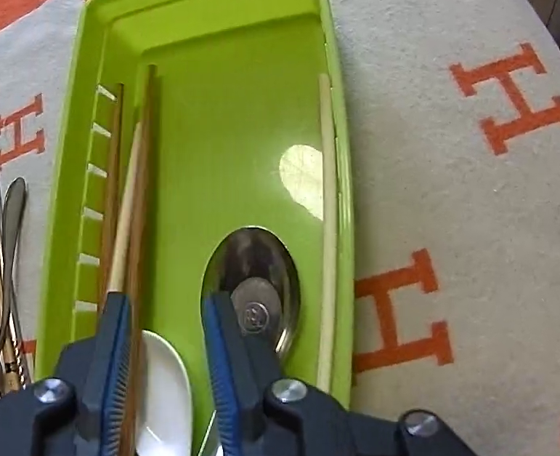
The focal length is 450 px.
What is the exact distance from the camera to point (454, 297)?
0.536 feet

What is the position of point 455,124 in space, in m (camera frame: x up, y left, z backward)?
(0.041, -0.077, -0.176)

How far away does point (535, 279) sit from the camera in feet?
0.511

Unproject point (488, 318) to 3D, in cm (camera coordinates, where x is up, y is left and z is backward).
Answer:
(-3.6, -8.3, -15.8)

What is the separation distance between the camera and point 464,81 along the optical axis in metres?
0.178

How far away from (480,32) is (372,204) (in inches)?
3.89

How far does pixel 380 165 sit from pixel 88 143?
0.127 m

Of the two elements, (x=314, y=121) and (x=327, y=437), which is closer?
(x=327, y=437)

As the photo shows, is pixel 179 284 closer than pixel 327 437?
No

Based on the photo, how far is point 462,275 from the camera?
16.4 cm

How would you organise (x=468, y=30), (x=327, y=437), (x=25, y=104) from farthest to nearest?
(x=25, y=104) → (x=468, y=30) → (x=327, y=437)

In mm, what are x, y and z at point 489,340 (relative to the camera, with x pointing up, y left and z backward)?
(-43, -84, -156)

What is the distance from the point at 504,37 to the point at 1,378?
1.022 feet

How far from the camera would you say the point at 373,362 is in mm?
166

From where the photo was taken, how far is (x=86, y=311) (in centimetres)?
17.2

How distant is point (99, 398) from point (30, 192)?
0.193 m

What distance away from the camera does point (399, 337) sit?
0.166 meters

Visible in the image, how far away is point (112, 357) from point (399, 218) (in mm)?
123

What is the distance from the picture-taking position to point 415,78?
18.5cm

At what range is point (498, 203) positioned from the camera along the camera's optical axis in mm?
166

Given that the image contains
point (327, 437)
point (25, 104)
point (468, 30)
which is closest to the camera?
point (327, 437)

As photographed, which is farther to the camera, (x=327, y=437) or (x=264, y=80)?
(x=264, y=80)

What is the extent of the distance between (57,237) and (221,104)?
0.321ft
